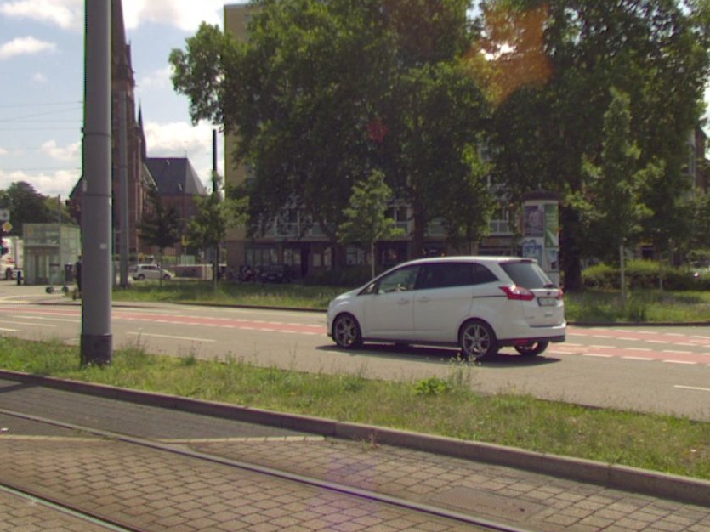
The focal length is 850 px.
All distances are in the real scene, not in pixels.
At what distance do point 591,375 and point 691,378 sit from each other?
52.5 inches

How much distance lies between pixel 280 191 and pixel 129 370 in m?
44.2

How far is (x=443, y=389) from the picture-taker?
34.6ft

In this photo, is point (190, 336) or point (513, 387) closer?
point (513, 387)

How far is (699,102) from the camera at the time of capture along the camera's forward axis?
40.4 meters

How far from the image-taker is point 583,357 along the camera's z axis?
45.2 feet

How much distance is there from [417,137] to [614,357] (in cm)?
3450

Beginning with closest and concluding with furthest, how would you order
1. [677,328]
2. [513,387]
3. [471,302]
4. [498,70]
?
1. [513,387]
2. [471,302]
3. [677,328]
4. [498,70]

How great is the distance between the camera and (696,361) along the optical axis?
47.6ft

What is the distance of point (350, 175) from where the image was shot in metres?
50.2

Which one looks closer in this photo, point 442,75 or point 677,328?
point 677,328

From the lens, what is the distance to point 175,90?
5283cm

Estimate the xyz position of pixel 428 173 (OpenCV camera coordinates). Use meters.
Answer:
(3.52, -4.32, 40.61)

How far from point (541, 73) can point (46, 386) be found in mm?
33966

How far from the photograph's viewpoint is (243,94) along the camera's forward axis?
52952 millimetres

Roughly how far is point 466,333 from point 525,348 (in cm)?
106

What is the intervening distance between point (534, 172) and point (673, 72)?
9.38 meters

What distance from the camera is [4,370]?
11633 millimetres

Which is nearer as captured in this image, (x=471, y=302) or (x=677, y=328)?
(x=471, y=302)

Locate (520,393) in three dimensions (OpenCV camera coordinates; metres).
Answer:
(1.97, 1.47, 10.24)

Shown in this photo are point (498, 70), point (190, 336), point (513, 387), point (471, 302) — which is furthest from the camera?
point (498, 70)

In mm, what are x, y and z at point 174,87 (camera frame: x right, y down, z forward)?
(-11273, -10859, 52476)

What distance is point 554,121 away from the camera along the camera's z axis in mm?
36769
